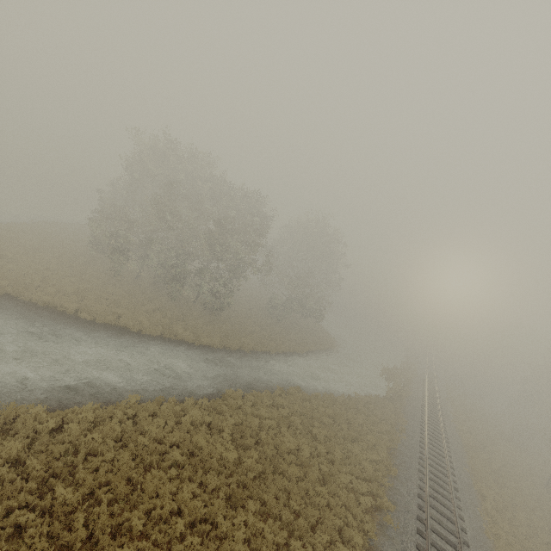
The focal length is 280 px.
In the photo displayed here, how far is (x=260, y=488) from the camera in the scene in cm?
1223

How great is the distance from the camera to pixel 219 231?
2758 cm

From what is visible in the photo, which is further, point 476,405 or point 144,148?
point 476,405

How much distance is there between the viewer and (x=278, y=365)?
27078mm

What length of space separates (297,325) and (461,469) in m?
26.9

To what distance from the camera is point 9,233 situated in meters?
28.1

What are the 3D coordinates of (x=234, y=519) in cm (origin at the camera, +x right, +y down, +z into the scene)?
(-149, 888, 1002)

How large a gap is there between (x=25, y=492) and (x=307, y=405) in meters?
16.5

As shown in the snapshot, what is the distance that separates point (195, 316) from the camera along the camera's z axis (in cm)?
2891

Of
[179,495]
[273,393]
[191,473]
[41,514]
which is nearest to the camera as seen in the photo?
[41,514]

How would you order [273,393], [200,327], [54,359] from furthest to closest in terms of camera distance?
[200,327]
[273,393]
[54,359]

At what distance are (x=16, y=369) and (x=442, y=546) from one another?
21.8 m

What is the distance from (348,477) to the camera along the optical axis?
15.1m

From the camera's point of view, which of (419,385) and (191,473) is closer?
(191,473)

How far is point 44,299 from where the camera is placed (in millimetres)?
19016

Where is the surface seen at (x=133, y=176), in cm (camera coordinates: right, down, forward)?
(-1457, -1014, 2834)

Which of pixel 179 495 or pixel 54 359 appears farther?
pixel 54 359

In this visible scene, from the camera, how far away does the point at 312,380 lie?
2739cm

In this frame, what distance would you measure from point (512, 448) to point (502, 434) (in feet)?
14.1

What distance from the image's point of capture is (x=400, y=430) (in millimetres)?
23344
